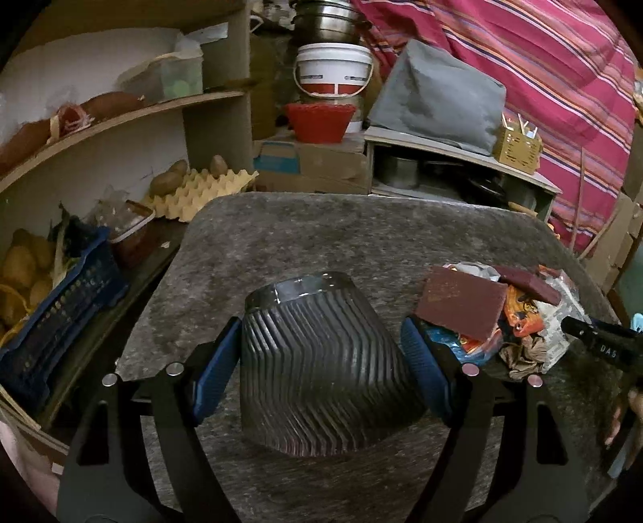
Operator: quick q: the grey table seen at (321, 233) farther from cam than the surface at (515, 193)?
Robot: No.
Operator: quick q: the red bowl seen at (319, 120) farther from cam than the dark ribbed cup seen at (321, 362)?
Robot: Yes.
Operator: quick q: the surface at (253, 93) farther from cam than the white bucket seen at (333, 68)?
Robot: No.
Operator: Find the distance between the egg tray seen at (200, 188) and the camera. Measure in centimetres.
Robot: 62.6
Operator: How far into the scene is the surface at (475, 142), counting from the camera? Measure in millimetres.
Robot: 680
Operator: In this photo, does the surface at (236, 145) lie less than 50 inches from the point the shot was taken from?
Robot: Yes.
